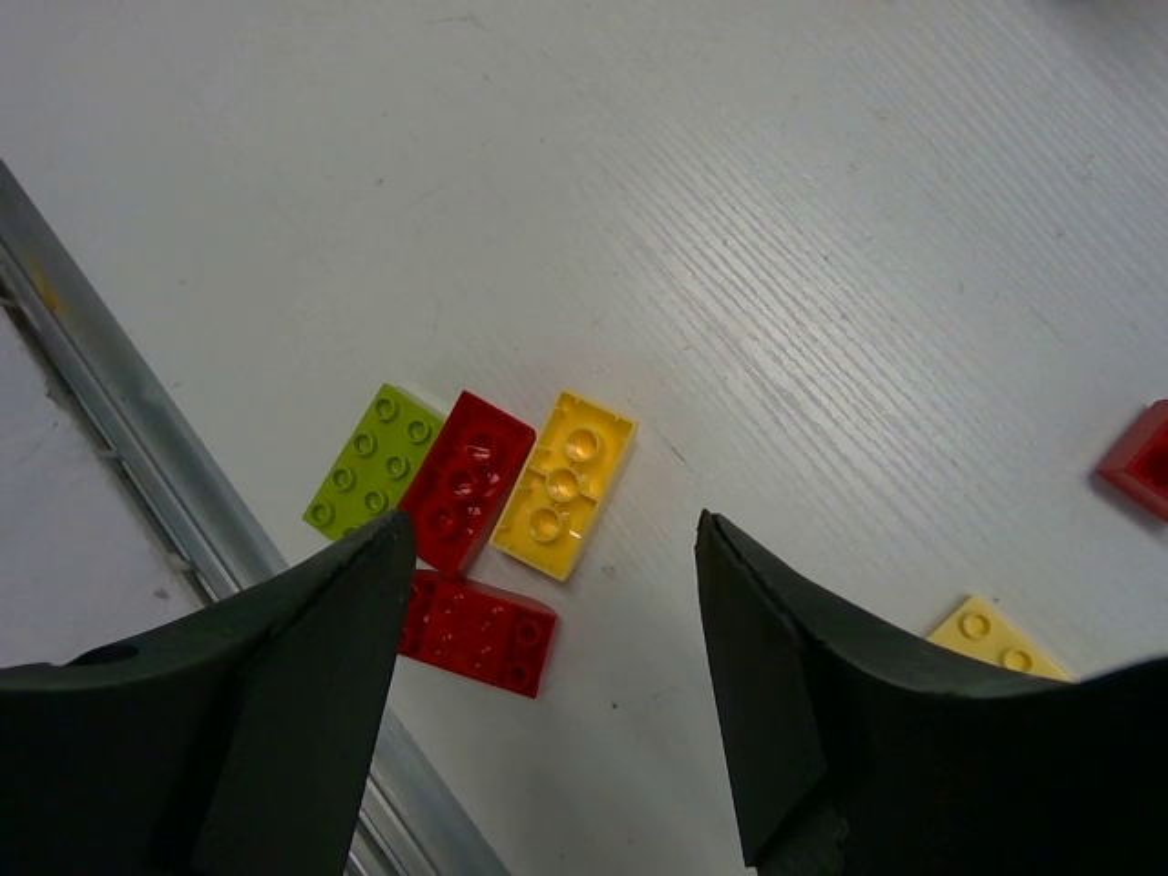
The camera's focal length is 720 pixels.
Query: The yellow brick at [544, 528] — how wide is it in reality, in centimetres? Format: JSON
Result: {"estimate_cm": 3.2}
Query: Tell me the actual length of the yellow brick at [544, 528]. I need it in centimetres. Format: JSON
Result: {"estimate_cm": 6.3}
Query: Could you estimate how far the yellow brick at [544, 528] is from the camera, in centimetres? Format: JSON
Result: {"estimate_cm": 26.4}
